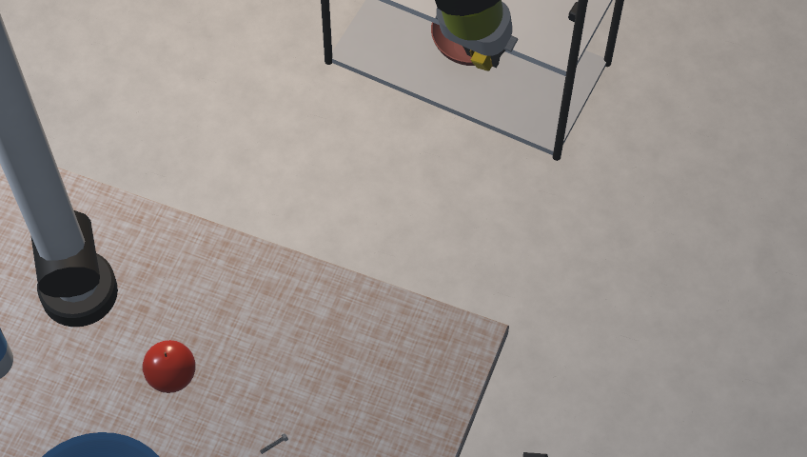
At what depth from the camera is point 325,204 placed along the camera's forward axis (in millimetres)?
3220

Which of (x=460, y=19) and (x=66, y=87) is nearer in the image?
(x=460, y=19)

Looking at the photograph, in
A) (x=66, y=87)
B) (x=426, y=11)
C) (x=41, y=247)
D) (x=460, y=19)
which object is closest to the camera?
(x=460, y=19)

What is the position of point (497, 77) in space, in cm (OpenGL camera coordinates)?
(20.0, 32.2, -335.9)

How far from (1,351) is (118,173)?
125.0 cm

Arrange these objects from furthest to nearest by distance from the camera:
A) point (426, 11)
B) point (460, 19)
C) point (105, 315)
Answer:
point (426, 11)
point (105, 315)
point (460, 19)

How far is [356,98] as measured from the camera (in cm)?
334.9

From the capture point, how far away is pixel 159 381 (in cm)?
202.2

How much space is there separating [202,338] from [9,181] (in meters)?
0.385

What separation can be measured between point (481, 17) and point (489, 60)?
0.201 meters

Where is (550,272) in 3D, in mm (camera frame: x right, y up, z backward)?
(293, -88, -3144)

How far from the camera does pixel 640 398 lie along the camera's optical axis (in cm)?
301.0

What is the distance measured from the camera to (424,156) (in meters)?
3.278

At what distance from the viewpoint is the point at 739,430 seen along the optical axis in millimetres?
2978

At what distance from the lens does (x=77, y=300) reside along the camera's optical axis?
2.091m

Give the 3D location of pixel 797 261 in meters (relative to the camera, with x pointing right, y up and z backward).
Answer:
(0.791, -0.066, -3.160)

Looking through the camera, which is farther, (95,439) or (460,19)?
(95,439)

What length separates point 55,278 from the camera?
6.573 ft

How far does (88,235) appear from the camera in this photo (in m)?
2.035

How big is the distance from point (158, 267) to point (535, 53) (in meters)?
1.130

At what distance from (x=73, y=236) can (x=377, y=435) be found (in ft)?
1.519

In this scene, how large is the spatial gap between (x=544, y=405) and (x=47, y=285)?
1.254m
